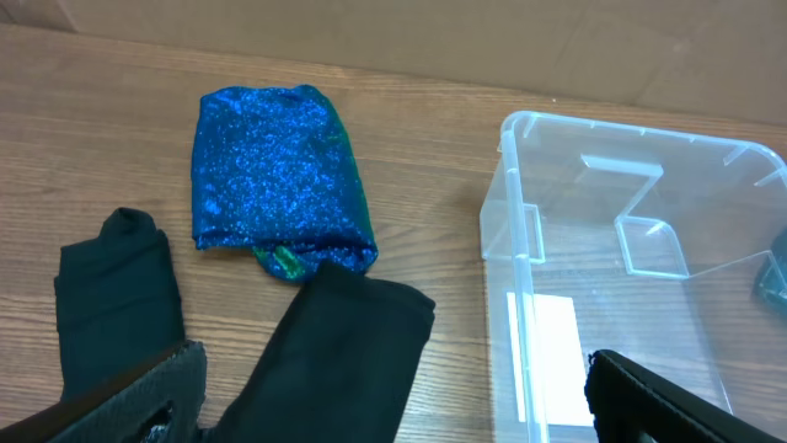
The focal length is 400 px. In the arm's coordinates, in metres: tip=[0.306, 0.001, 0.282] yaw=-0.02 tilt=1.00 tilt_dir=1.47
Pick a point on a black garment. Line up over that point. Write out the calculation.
Black garment: pixel (116, 287)
Going straight down, the gripper lands at: (353, 430)
Error right in the picture: about -0.214 m
Error up in the picture: about 0.109 m
Picture right, in the arm's axes = (cos(yaw), sin(yaw)) = (cos(-0.02), sin(-0.02)) = (1.000, -0.020)
Picture up, in the arm's axes = (-sin(yaw), cos(yaw)) = (0.020, 1.000)
Move = error right * picture right + error up * picture up = -0.214 * (1.000, -0.020) + 0.109 * (0.020, 1.000) = (-0.212, 0.113) m
Goal = tip + move = (0.306, 0.001) + (-0.212, 0.113) = (0.094, 0.114) m
Length of the move = sqrt((-0.212)^2 + 0.113^2) = 0.240 m
Lined up before moving (within 0.02 m)? 0.240 >= 0.02, so no
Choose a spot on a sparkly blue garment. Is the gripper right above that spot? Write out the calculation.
Sparkly blue garment: pixel (277, 191)
Going straight down, the gripper lands at: (353, 430)
Error right in the picture: about -0.087 m
Error up in the picture: about 0.205 m
Picture right, in the arm's axes = (cos(yaw), sin(yaw)) = (cos(-0.02), sin(-0.02)) = (1.000, -0.020)
Picture up, in the arm's axes = (-sin(yaw), cos(yaw)) = (0.020, 1.000)
Move = error right * picture right + error up * picture up = -0.087 * (1.000, -0.020) + 0.205 * (0.020, 1.000) = (-0.083, 0.207) m
Goal = tip + move = (0.306, 0.001) + (-0.083, 0.207) = (0.223, 0.208) m
Length of the move = sqrt((-0.083)^2 + 0.207^2) = 0.223 m
Lined up (within 0.02 m)? 0.223 >= 0.02, so no
